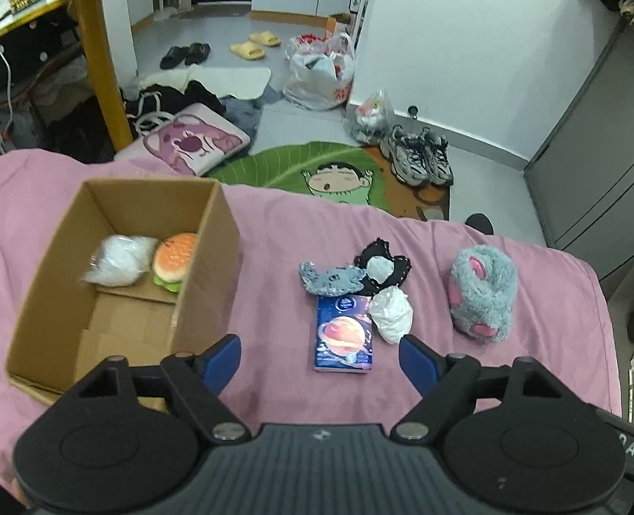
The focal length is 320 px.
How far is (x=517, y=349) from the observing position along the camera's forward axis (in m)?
0.29

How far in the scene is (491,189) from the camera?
112.6 centimetres

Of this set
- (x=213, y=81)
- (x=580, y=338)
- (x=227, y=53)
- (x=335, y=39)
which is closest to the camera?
(x=580, y=338)

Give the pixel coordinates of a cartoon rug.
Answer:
(324, 173)

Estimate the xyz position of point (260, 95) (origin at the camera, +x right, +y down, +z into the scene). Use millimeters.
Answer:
(-240, -693, 1199)

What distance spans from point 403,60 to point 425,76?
109 millimetres

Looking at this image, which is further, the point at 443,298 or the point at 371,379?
the point at 443,298

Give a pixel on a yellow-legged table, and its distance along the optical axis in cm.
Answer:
[100,68], 59.0 cm

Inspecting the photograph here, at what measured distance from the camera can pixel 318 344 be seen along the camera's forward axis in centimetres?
26.5

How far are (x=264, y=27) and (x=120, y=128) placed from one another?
1.46 m

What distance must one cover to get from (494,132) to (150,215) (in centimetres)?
136.6

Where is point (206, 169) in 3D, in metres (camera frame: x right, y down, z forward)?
(-0.337, -0.270, 0.893)

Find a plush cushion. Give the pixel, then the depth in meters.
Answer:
(194, 142), 0.885 meters

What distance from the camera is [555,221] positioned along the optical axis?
100.9cm

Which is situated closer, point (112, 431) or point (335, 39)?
point (112, 431)

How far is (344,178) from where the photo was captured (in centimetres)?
101.0

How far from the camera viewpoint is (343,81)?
1067 mm

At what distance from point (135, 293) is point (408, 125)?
113.0 centimetres

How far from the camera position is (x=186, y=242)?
270 mm

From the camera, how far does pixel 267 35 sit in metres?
1.48

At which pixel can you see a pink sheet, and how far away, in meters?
(281, 219), 0.341 meters
